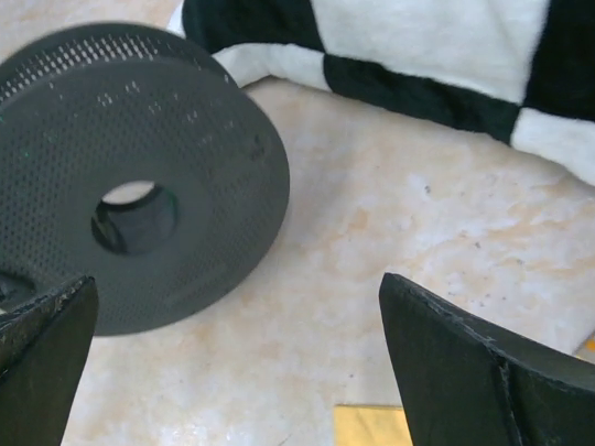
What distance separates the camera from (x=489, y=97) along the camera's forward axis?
31.8 centimetres

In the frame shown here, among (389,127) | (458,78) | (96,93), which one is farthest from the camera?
(389,127)

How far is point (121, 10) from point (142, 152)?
0.399 meters

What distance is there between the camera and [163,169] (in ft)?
0.863

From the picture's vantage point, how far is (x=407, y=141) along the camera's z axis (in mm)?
400

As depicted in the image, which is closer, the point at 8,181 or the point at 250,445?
the point at 8,181

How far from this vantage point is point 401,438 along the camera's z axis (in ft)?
1.090

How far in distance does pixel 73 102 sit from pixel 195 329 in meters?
0.240

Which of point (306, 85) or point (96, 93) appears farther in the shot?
point (306, 85)

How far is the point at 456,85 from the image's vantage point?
0.326 meters

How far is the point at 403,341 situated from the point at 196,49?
199 millimetres

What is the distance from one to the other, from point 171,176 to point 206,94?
52 mm

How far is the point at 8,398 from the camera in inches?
3.43

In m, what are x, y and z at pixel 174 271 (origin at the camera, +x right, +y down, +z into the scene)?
(-0.082, 0.032, 0.312)

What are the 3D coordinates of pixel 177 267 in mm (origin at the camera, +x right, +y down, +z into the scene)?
(-80, 29, 312)

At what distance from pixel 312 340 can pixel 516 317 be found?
144 mm

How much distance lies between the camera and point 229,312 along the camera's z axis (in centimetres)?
40.0

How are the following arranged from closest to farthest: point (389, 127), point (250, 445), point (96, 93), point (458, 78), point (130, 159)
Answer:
point (96, 93), point (130, 159), point (458, 78), point (250, 445), point (389, 127)

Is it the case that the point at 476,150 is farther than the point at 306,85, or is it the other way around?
the point at 306,85

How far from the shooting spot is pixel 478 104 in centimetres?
32.6

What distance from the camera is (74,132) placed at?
22.7cm

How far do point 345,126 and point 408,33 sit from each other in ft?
0.400

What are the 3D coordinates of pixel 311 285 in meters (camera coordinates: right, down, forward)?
(0.010, 0.050, 0.387)
